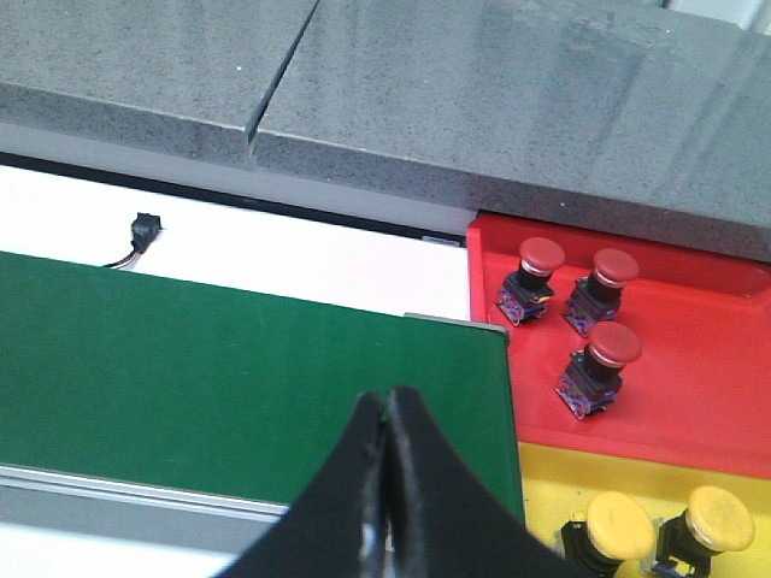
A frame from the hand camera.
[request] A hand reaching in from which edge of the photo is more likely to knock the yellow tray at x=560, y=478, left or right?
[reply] Right.
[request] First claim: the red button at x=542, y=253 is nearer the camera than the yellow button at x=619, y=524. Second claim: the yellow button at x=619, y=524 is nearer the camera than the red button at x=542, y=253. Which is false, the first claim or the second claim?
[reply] The first claim.
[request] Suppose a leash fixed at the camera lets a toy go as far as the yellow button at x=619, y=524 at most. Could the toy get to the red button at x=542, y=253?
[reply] No.
